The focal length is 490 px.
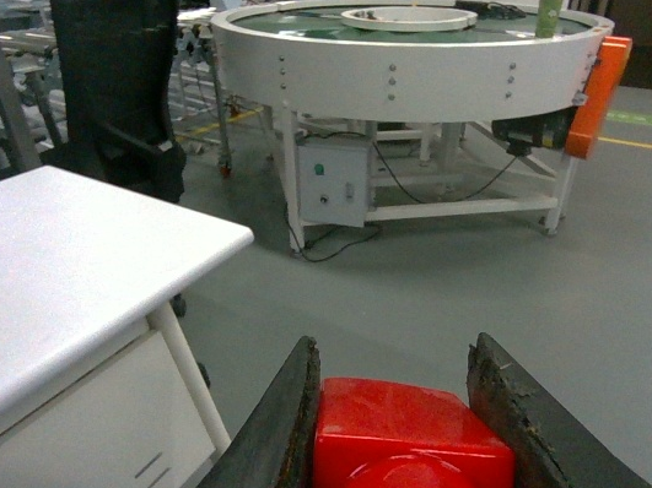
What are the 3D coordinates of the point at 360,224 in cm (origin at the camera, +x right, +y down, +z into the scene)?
(13.3, -7.2, 192.5)

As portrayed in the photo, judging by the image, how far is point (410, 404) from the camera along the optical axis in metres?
0.083

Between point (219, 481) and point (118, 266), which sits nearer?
point (219, 481)

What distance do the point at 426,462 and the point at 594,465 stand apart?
2.3 centimetres

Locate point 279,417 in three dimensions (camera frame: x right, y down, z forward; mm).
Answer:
(-7, 26, 73)

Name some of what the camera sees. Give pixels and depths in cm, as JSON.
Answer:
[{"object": "red block", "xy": [408, 462], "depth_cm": 7.2}]

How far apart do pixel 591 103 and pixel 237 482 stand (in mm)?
2046

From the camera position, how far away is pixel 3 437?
0.590 meters

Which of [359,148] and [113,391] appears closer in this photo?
[113,391]

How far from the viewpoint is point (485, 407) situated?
0.091 m

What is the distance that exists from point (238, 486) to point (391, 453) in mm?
24

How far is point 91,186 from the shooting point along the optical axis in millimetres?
828

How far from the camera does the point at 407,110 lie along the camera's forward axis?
5.245 feet

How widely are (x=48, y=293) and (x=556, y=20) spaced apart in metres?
1.849

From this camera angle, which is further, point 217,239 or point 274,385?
point 217,239

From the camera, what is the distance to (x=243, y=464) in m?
0.066

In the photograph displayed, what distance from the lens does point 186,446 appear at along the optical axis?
0.828 metres

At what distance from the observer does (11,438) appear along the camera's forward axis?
598mm
